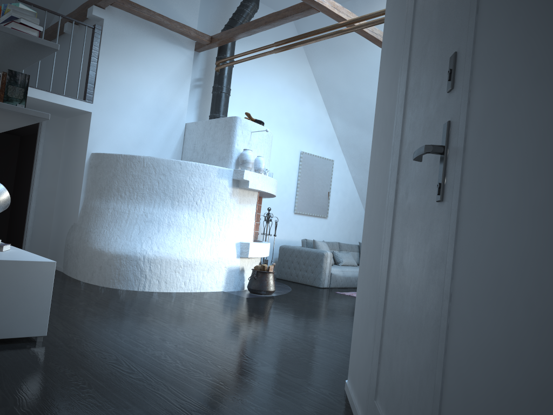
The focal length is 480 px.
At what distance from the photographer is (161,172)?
5929 mm

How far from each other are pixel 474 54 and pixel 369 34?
5408 mm

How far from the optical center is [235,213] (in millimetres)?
6367

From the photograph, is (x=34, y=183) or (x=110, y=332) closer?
(x=110, y=332)

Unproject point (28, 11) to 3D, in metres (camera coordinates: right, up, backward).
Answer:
(-1.54, 1.22, -2.97)

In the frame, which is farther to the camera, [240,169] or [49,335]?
[240,169]

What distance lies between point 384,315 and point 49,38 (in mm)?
7684

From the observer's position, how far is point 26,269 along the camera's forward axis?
2.93 m

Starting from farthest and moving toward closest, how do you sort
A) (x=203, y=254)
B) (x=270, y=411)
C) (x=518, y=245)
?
(x=203, y=254)
(x=270, y=411)
(x=518, y=245)

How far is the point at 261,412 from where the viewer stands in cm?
226

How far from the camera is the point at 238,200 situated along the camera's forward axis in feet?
21.0

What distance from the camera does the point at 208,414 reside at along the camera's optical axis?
7.09 feet

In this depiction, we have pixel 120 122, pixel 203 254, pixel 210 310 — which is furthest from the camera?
pixel 120 122

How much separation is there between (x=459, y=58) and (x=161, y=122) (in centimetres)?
612

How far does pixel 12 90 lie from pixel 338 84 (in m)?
6.95

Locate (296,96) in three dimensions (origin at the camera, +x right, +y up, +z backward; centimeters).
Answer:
(37, 210, -904)

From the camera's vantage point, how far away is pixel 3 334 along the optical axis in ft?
9.38

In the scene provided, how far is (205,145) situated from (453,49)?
223 inches

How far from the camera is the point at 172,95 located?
7.02 meters

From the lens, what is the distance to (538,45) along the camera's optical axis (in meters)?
0.82

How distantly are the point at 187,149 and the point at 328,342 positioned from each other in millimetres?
4132

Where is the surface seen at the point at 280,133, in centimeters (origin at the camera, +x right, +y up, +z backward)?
(7, 136, -880)

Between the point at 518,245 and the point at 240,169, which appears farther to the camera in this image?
the point at 240,169
